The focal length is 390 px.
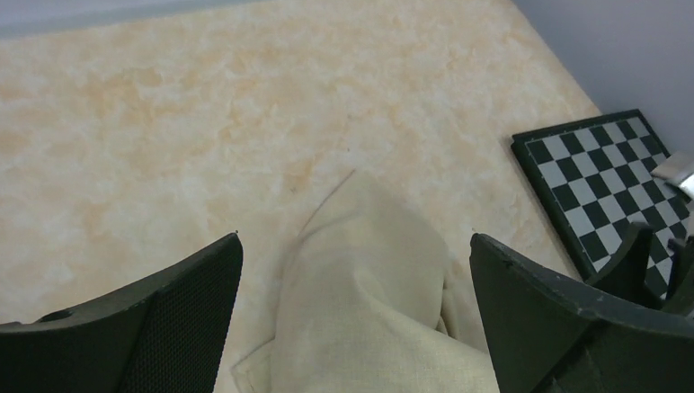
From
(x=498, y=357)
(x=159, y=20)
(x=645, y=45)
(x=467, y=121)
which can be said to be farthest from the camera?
(x=645, y=45)

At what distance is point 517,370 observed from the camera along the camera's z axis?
0.340 ft

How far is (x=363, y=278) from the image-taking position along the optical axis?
0.31m

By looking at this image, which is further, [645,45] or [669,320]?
[645,45]

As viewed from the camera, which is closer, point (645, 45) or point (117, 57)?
point (117, 57)

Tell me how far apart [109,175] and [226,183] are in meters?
0.11

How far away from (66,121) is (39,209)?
9.2cm

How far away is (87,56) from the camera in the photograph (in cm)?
41.3

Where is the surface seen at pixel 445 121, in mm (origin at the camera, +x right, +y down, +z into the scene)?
(135, -103, 530)

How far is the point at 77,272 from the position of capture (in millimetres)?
332

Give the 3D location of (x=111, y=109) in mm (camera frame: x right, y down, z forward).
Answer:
(-240, -89, 397)

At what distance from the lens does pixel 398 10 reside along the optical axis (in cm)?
59.6

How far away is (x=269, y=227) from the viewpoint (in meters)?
0.40

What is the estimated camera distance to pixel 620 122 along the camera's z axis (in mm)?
623

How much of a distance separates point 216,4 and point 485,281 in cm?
50.7

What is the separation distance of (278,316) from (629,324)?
32.4 centimetres

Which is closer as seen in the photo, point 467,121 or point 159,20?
point 159,20

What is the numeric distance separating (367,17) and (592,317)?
574mm

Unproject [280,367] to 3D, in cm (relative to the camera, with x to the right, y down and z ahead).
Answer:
(-5.3, 13.6, 31.1)

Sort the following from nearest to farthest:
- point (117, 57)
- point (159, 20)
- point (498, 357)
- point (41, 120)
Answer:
point (498, 357), point (41, 120), point (117, 57), point (159, 20)

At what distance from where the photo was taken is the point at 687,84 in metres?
0.59

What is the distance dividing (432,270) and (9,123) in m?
0.44

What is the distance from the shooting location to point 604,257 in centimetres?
48.9
